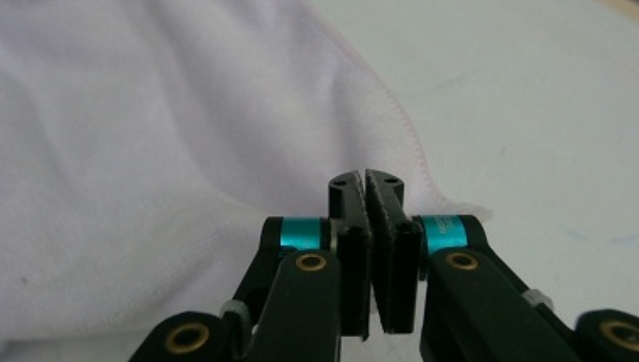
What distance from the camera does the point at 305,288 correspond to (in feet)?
0.208

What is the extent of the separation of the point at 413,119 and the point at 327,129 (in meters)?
0.068

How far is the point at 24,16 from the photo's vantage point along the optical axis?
235 millimetres

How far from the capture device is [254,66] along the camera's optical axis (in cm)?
19.4

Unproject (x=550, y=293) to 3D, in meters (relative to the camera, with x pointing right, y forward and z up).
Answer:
(0.104, 0.162, -0.051)

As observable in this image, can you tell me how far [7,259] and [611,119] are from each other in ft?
1.054

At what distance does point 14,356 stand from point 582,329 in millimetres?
173

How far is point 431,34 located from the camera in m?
0.261

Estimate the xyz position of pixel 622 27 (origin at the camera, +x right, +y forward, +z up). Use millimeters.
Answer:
(231, 277, 116)

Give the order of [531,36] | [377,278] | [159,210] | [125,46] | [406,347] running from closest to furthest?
[377,278]
[406,347]
[159,210]
[125,46]
[531,36]

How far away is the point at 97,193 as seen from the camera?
0.569 ft

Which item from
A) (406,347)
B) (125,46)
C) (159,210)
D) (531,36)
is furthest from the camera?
(531,36)

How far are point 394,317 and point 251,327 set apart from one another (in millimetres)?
34

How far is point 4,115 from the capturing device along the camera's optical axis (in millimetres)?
191

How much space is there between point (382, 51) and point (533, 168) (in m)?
0.120

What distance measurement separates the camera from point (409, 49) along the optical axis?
0.252m

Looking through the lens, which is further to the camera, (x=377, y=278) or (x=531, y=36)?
(x=531, y=36)

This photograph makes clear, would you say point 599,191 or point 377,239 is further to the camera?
point 599,191

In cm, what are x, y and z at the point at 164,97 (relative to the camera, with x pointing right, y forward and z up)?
(-8.5, 20.3, 4.6)

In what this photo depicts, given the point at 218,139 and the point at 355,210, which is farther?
the point at 218,139

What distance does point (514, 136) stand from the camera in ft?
0.695

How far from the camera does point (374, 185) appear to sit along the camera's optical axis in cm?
10.2

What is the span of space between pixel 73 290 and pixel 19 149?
0.093m
